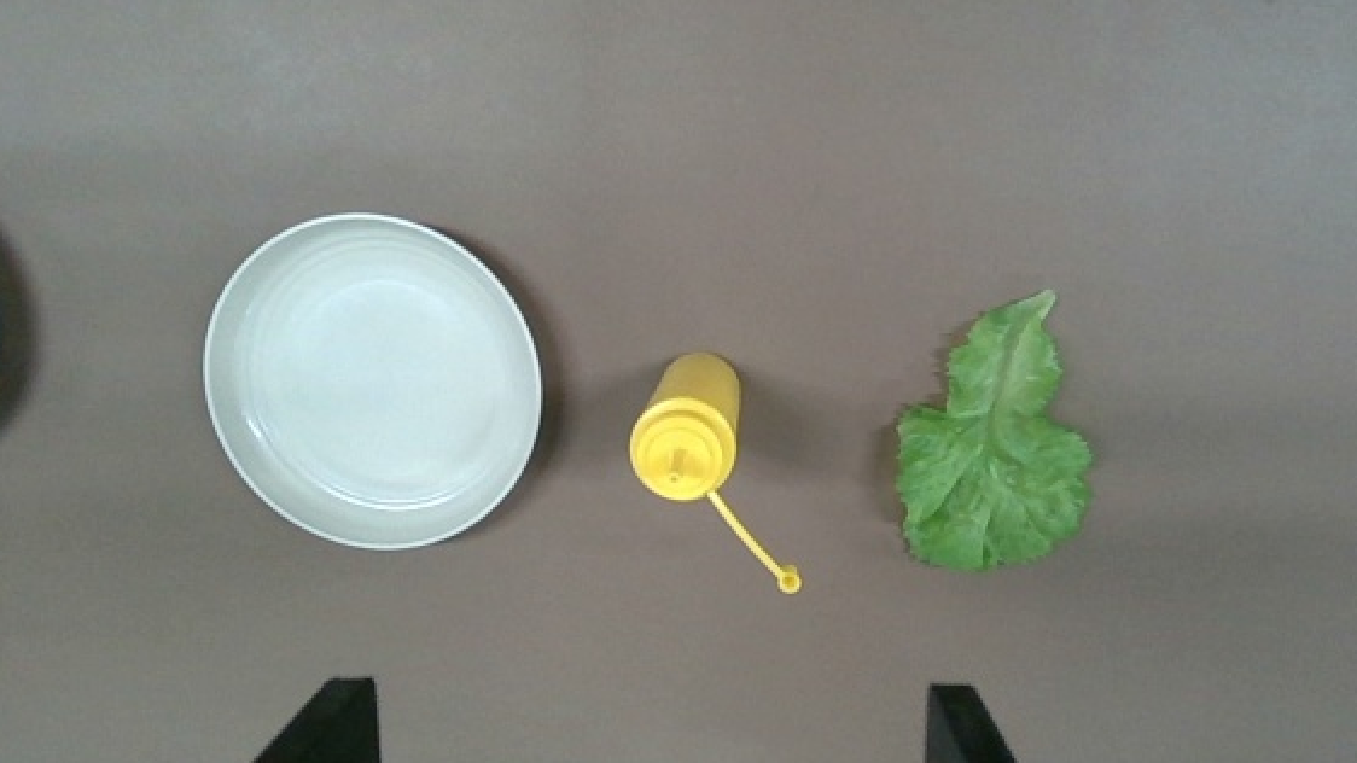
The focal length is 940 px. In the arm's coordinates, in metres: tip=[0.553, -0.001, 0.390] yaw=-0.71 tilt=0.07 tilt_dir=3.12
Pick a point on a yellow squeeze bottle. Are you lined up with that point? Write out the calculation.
Yellow squeeze bottle: pixel (686, 428)
Where the gripper would land: (726, 391)
Error right in the image ≈ -0.016 m
Error up in the image ≈ -0.006 m
Image right, in the arm's axes = (cos(yaw), sin(yaw)) = (cos(-0.71), sin(-0.71)) = (0.758, -0.652)
Image up, in the arm's axes = (-sin(yaw), cos(yaw)) = (0.652, 0.758)
Move = error right × image right + error up × image up = -0.016 × (0.758, -0.652) + (-0.006) × (0.652, 0.758) = (-0.016, 0.006) m
Target = tip + move = (0.553, -0.001) + (-0.016, 0.006) = (0.537, 0.005) m
Distance to move = √((-0.016)² + 0.006²) = 0.017 m
Lined up (within 0.02 m)? 0.017 < 0.02, so yes
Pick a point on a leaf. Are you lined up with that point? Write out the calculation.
Leaf: pixel (993, 476)
Where the gripper would land: (726, 391)
Error right in the image ≈ 0.150 m
Error up in the image ≈ -0.064 m
Image right, in the arm's axes = (cos(yaw), sin(yaw)) = (cos(-0.71), sin(-0.71)) = (0.758, -0.652)
Image up, in the arm's axes = (-sin(yaw), cos(yaw)) = (0.652, 0.758)
Move = error right × image right + error up × image up = 0.150 × (0.758, -0.652) + (-0.064) × (0.652, 0.758) = (0.072, -0.146) m
Target = tip + move = (0.553, -0.001) + (0.072, -0.146) = (0.625, -0.147) m
Distance to move = √(0.072² + (-0.146)²) = 0.163 m
Lined up (within 0.02 m)? 0.163 ≥ 0.02, so no
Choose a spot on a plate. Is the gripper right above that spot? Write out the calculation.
Plate: pixel (370, 363)
Where the gripper would land: (726, 391)
Error right in the image ≈ -0.216 m
Error up in the image ≈ 0.001 m
Image right, in the arm's axes = (cos(yaw), sin(yaw)) = (cos(-0.71), sin(-0.71)) = (0.758, -0.652)
Image up, in the arm's axes = (-sin(yaw), cos(yaw)) = (0.652, 0.758)
Move = error right × image right + error up × image up = -0.216 × (0.758, -0.652) + 0.001 × (0.652, 0.758) = (-0.163, 0.142) m
Target = tip + move = (0.553, -0.001) + (-0.163, 0.142) = (0.390, 0.141) m
Distance to move = √((-0.163)² + 0.142²) = 0.216 m
Lined up (within 0.02 m)? 0.216 ≥ 0.02, so no
